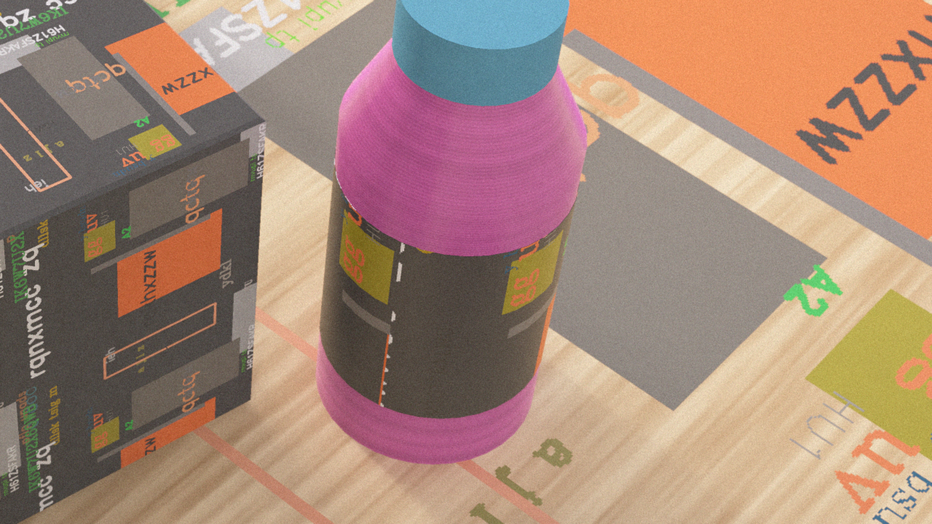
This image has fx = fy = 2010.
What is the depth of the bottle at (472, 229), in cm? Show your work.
Actual size ≈ 4.5 cm
Endpoints: (329, 217), (567, 238)
Apparent size = √((567 - 329)² + (238 - 217)²) = 239 px
Distance = focal length · actual size / apparent size = 2010 · 4.5 / 239 = 37.8 cm
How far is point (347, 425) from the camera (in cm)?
41.0
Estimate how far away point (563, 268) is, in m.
0.451
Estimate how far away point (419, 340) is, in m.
0.382
